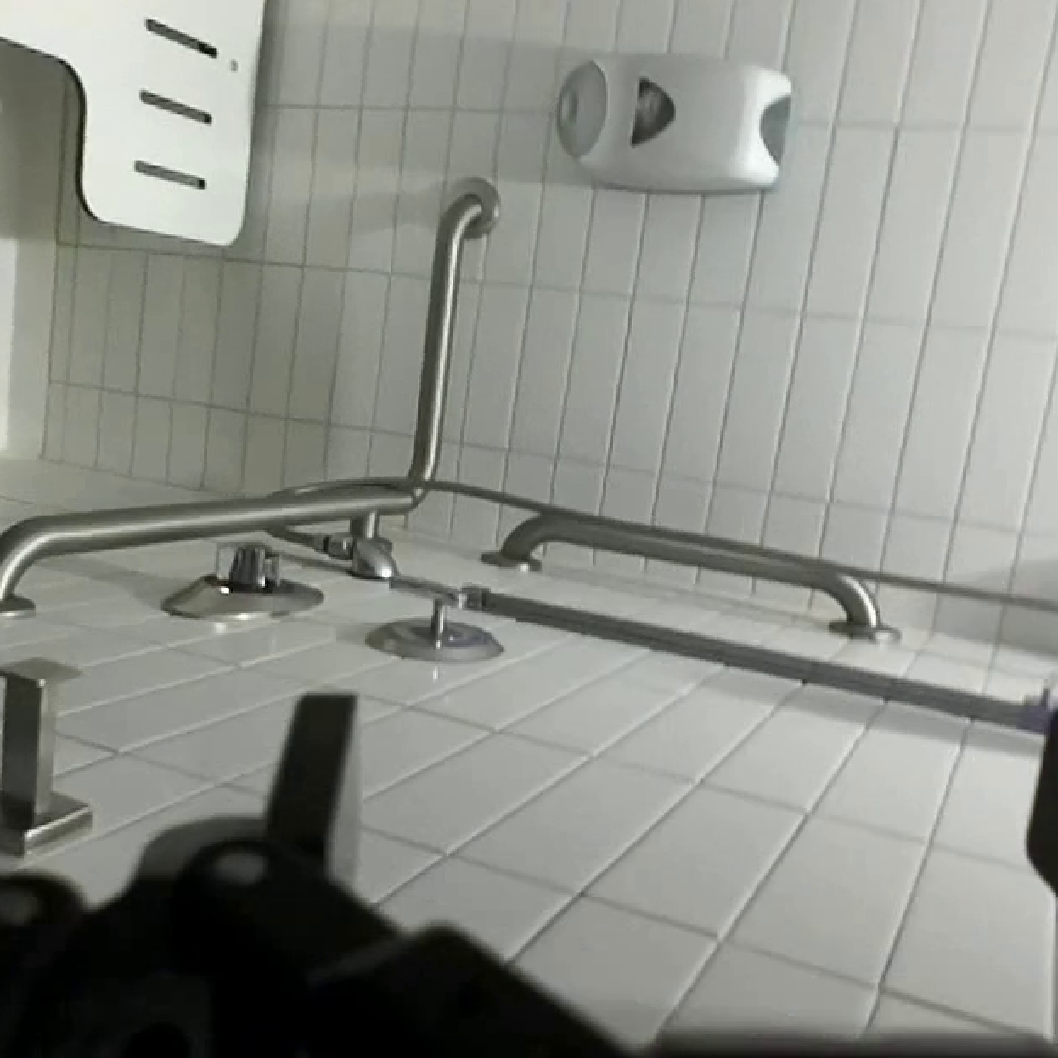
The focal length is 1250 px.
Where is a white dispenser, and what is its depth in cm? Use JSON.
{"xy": [671, 121], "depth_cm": 139.8}
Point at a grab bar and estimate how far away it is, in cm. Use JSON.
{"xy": [45, 537], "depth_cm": 106.4}
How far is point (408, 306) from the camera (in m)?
1.66
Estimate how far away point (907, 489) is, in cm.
138.8
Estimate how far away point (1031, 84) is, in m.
1.28
